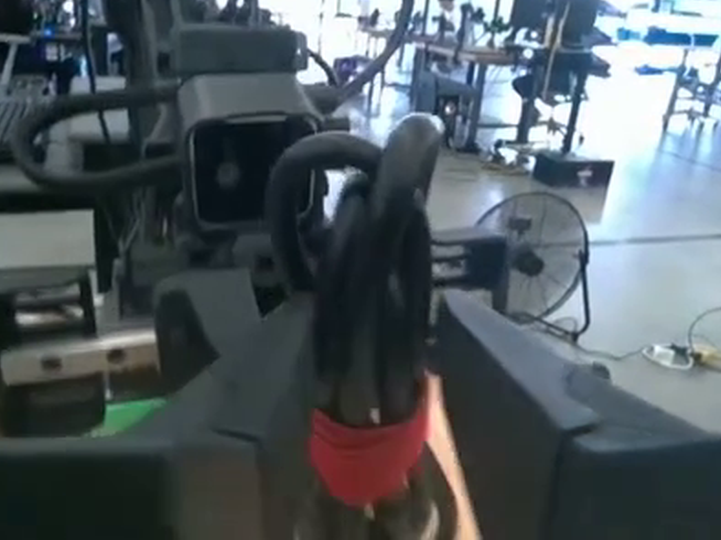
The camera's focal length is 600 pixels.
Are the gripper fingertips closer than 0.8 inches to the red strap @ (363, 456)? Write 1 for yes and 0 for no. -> 0
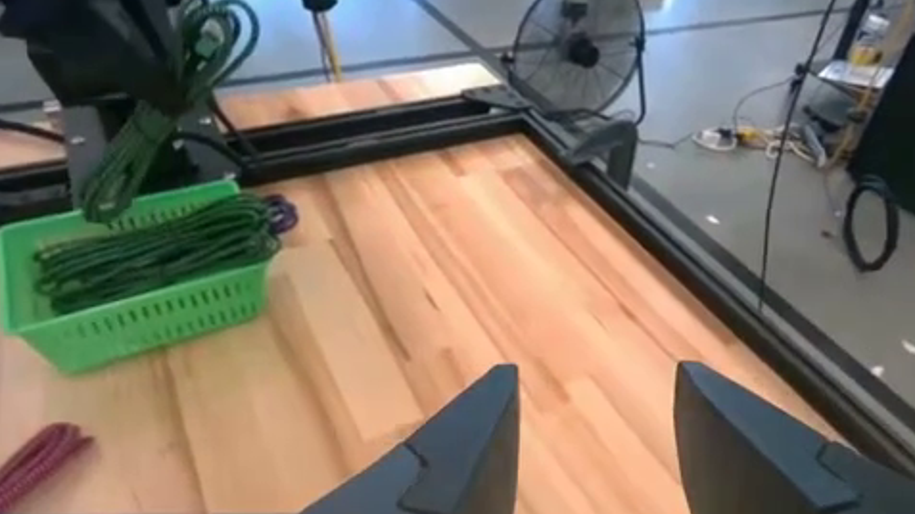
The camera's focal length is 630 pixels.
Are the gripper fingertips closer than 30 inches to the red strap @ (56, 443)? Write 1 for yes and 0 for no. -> 1
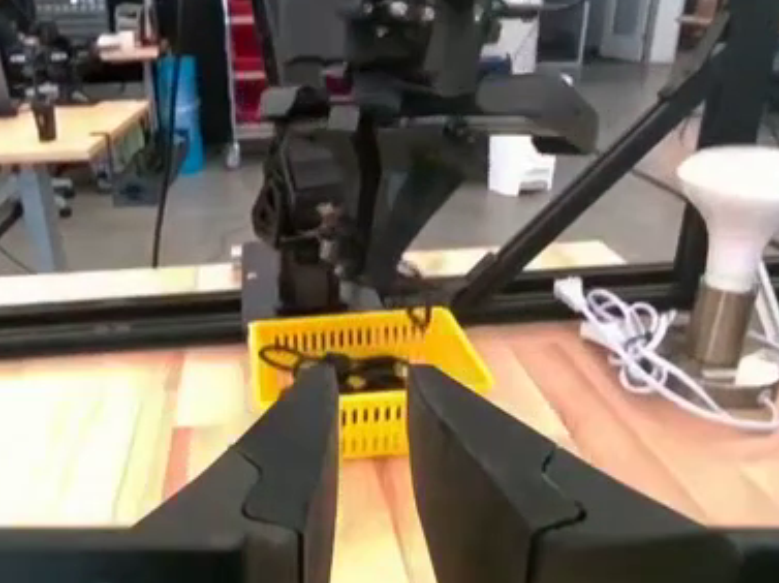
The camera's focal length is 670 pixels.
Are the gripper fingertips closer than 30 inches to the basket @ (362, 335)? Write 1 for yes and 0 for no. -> 1
